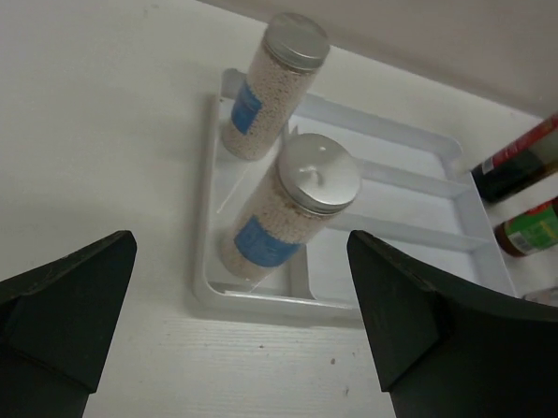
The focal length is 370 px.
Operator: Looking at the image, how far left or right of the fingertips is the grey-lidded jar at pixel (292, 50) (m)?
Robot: right 0.038 m
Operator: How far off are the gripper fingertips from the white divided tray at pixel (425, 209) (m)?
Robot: 0.403 m
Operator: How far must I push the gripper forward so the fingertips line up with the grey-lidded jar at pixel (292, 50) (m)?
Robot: 0.199 m
